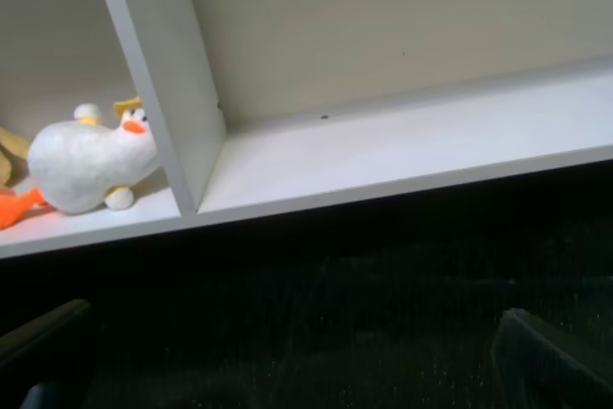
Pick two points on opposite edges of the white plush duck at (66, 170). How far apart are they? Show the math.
True size: about 7.3 cm
Edges: (59, 123), (73, 213)
Size in the image = sqrt((73 - 59)^2 + (213 - 123)^2) = 91 px
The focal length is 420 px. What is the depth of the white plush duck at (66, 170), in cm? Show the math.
Distance = focal length * true size / size in the image = 420 * 7.3 / 91 = 33.7 cm
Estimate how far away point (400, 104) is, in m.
0.450
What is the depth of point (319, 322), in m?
0.317
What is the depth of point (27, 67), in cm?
41.6
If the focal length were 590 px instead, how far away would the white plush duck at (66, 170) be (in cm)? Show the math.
Distance = focal length * true size / size in the image = 590 * 7.3 / 91 = 47.3 cm
